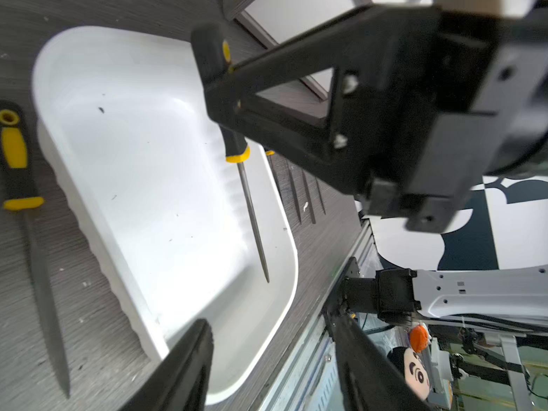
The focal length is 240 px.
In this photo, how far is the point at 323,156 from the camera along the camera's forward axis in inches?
4.00

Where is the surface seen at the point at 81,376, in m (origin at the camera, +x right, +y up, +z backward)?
(-0.128, -0.106, -0.156)

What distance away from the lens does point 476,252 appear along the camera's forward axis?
0.64 metres

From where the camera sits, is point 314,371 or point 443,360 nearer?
point 314,371

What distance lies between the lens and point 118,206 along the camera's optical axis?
0.18 m

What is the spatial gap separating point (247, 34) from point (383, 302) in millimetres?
496

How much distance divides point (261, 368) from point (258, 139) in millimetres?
283

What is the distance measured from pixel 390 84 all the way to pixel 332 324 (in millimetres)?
443

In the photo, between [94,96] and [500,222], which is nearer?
[94,96]

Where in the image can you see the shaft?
(251, 207)

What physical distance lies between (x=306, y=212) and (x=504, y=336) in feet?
2.06

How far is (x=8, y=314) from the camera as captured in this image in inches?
5.27

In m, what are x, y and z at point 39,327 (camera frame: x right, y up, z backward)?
(-0.144, -0.070, -0.143)

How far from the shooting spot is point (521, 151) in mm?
92

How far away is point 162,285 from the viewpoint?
0.669ft

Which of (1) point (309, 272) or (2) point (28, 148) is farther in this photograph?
(1) point (309, 272)

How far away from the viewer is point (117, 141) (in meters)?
0.19

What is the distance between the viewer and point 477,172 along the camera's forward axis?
7.3 centimetres
